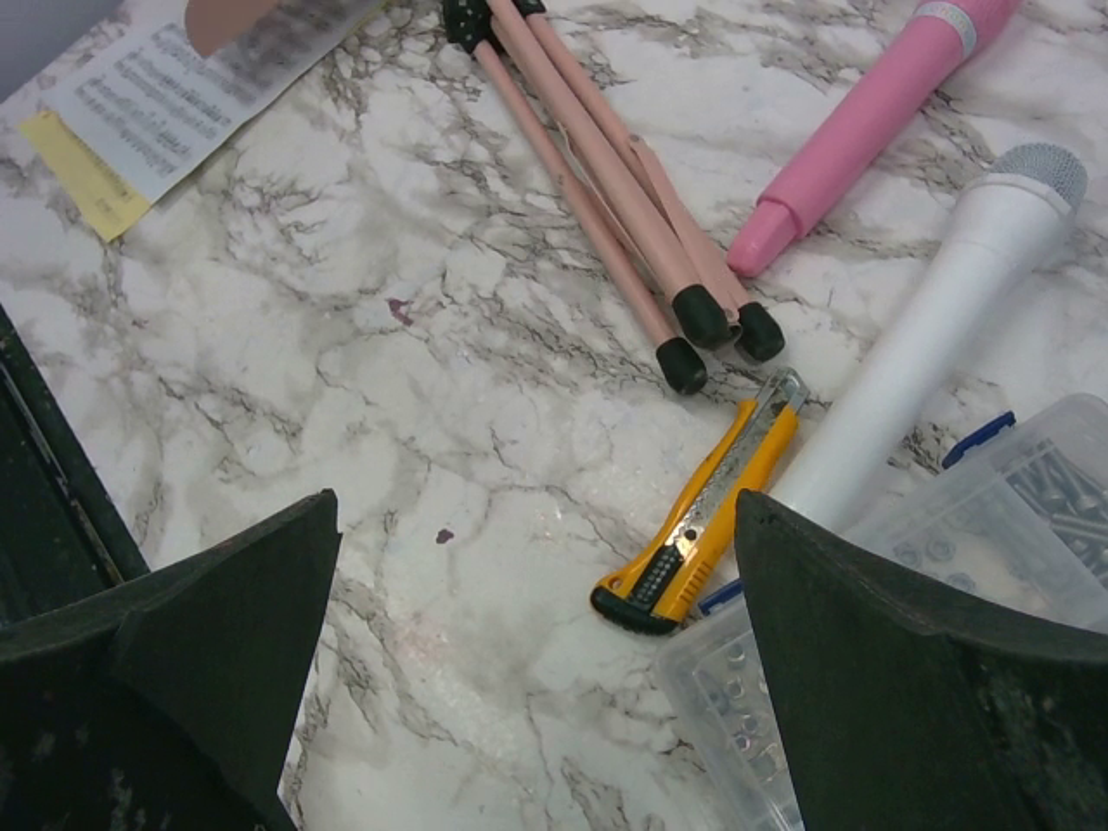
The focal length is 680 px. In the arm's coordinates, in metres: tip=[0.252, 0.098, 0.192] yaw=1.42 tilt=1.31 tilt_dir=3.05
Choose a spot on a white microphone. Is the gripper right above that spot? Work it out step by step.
White microphone: pixel (1010, 220)
Where the gripper would land: (637, 620)
Gap right in the picture ≈ 0.178 m
Gap up in the picture ≈ 0.155 m
Picture right, in the arm's axes = (cos(yaw), sin(yaw)) = (cos(1.42), sin(1.42)) = (0.150, 0.989)
Picture up, in the arm's axes = (-sin(yaw), cos(yaw)) = (-0.989, 0.150)
Move = gap right × picture right + gap up × picture up = 0.178 × (0.150, 0.989) + 0.155 × (-0.989, 0.150) = (-0.127, 0.199) m
New position = tip + move = (0.252, 0.098) + (-0.127, 0.199) = (0.125, 0.297) m
Length of the move = √((-0.127)² + 0.199²) = 0.236 m
Lined up (within 0.02 m)? 0.236 ≥ 0.02, so no
